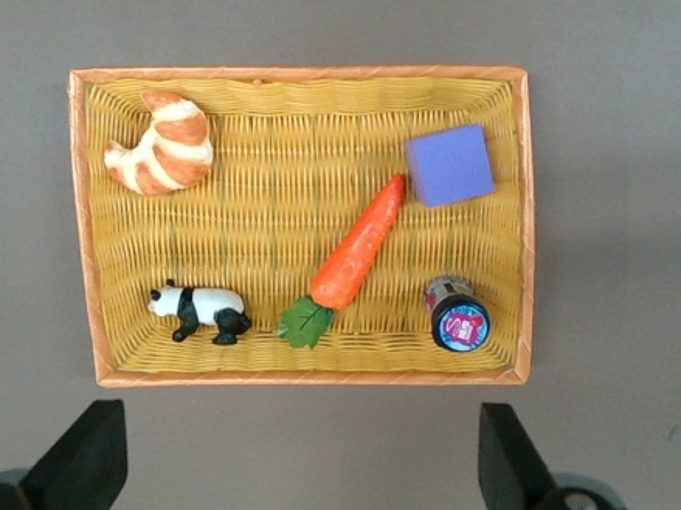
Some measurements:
Operator: Before I do anything, I need to know how wide the basket at [309, 138] is. Use a full sentence.
Robot: The true width of the basket at [309, 138] is 0.277m.
Operator: Longest visible extent of the basket at [309, 138]? Use a full sentence.
Robot: Based on the photo, the length of the basket at [309, 138] is estimated at 0.399m.
Operator: Looking at the picture, what's the actual width of the purple-blue block at [447, 161]? Use a full sentence.
Robot: The true width of the purple-blue block at [447, 161] is 0.068m.
Operator: In this picture, how far from the camera is the basket at [309, 138]? Use a full sentence.
Robot: The basket at [309, 138] has a depth from the camera of 0.578m.
